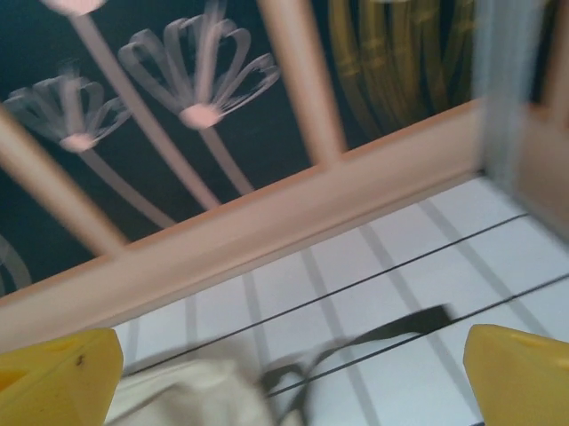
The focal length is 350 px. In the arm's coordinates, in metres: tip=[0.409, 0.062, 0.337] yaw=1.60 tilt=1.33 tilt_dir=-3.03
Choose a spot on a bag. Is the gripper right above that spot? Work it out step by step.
Bag: pixel (202, 392)
Spot straight below the gripper: below the picture
Error right in the picture ≈ -0.202 m
Error up in the picture ≈ 0.123 m
Picture right, in the arm's axes = (cos(yaw), sin(yaw)) = (cos(1.60), sin(1.60)) = (-0.029, 1.000)
Picture up, in the arm's axes = (-sin(yaw), cos(yaw)) = (-1.000, -0.029)
Move = error right × picture right + error up × picture up = -0.202 × (-0.029, 1.000) + 0.123 × (-1.000, -0.029) = (-0.117, -0.206) m
New position = tip + move = (0.409, 0.062) + (-0.117, -0.206) = (0.292, -0.144) m
Distance to move = √((-0.117)² + (-0.206)²) = 0.237 m
Lined up (within 0.02 m)? 0.237 ≥ 0.02, so no
